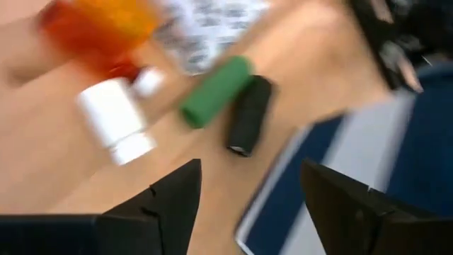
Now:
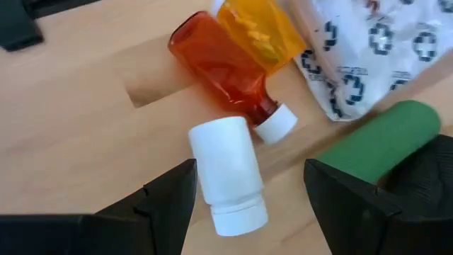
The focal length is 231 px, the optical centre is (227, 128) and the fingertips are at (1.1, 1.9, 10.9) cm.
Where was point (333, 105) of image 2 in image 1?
[187, 65]
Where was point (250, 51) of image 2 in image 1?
[114, 30]
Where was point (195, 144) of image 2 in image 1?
[88, 104]
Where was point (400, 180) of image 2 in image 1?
[241, 106]
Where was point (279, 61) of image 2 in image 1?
[139, 36]
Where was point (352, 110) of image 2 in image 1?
[200, 66]
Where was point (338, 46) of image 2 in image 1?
[180, 22]
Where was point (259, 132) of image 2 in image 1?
[136, 89]
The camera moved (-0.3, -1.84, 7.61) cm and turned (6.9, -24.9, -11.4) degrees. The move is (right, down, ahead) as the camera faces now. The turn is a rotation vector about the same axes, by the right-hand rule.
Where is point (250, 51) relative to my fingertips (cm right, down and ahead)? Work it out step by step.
In image 1: (114, 30)
Lens distortion: small
Corrected for the turn = (114, 30) rotated by (-6.9, 24.9, 11.4) degrees = (240, 60)
Disparity in x = 240 - 250 = -10 px
Pixels from centre = 240 - 227 = 13 px
Depth = (focal length * move right - pixels from centre * move ahead) / disparity = (231 * (-0.3) - 13 * 7.61) / (-10) = (-69.3 - 98.93) / (-10) = -168.23 / (-10) = 16.8 cm
Right of the camera = (x - centre x) * depth / focal length = (250 - 227) * 16.8 / 231 = 1.7 cm
Down from the camera = (y - centre y) * depth / focal length = (51 - 128) * 16.8 / 231 = -5.6 cm
From the fingertips = (right, down, depth) - fingertips = (1.7, -5.6, 16.8) - (1.1, 1.9, 10.9) = (0.6, -7.5, 5.9) cm
Between the fingers? no
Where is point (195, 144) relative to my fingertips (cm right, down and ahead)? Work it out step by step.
In image 1: (88, 104)
Lens distortion: small, but there's too little parallax to triangulate reliably
Depth ≈ 15.0 cm
Right of the camera = (x - centre x) * depth / focal length = (195 - 227) * 15.0 / 231 = -2.1 cm
Down from the camera = (y - centre y) * depth / focal length = (144 - 128) * 15.0 / 231 = 1.0 cm
From the fingertips = (right, down, depth) - fingertips = (-2.1, 1.0, 15.0) - (1.1, 1.9, 10.9) = (-3.2, -0.9, 4.1) cm
Between the fingers? no
